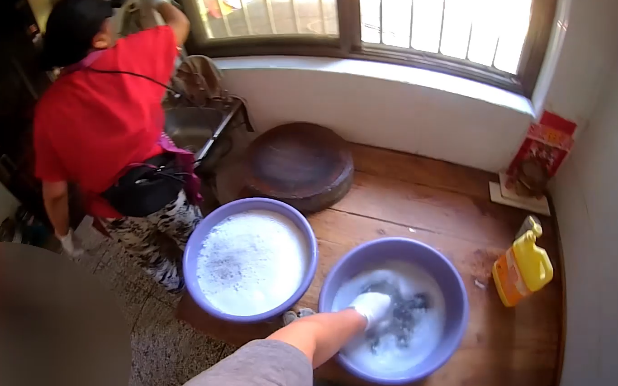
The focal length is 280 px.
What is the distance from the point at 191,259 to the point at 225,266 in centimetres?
9.5

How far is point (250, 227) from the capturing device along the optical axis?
756mm

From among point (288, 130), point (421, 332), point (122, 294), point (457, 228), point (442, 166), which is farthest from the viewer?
point (122, 294)

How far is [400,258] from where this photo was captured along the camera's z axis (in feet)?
2.192

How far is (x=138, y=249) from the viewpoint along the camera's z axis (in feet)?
2.809

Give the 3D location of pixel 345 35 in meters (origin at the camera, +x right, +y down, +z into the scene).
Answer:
(0.139, -0.567, 0.880)

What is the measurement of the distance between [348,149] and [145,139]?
2.187ft

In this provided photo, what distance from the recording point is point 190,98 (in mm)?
1076

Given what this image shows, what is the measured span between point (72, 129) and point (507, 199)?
1.390 m

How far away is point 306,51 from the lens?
95.9cm

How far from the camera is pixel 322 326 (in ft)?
1.285

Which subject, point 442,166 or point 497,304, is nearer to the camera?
point 497,304

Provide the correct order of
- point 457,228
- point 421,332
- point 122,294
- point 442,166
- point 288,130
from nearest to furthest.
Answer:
point 421,332 < point 457,228 < point 442,166 < point 288,130 < point 122,294

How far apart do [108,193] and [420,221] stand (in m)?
0.967

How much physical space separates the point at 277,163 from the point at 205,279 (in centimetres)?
46.7

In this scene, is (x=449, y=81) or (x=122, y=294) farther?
(x=122, y=294)

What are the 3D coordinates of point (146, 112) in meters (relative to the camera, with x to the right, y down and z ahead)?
(-0.428, -0.218, 0.629)

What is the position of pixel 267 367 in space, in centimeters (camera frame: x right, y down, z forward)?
(-3.9, 17.3, 23.5)

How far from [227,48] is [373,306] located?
1.007 metres

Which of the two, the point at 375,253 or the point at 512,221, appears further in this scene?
the point at 512,221

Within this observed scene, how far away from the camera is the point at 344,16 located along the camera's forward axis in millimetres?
816

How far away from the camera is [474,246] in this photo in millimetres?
773

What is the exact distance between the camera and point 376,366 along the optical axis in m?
0.530
